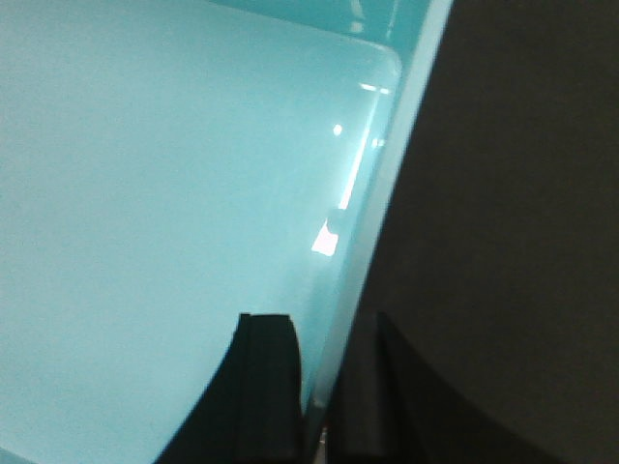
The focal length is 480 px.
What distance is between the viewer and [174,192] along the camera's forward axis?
203 mm

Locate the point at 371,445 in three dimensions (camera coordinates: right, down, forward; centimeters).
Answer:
(1.0, 3.7, 7.6)

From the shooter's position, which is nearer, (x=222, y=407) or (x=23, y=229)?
(x=222, y=407)

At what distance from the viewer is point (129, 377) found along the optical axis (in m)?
0.199

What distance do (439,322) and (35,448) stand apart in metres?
0.269

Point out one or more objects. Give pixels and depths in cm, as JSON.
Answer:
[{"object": "blue bin", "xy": [146, 193], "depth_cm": 20.3}]

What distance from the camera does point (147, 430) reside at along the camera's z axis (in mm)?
200

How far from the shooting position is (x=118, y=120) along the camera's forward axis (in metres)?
0.208

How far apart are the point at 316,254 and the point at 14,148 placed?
0.141 metres

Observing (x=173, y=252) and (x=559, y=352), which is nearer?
(x=173, y=252)

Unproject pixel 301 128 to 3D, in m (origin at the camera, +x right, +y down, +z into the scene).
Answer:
(-0.003, -0.038, 0.205)

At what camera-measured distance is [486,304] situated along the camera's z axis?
1.223ft

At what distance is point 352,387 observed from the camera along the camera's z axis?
87 mm

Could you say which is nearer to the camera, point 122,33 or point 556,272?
point 122,33

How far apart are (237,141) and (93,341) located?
10.3 centimetres

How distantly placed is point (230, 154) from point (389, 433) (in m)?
0.145

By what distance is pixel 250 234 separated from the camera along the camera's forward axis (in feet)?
0.658

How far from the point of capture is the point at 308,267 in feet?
0.687
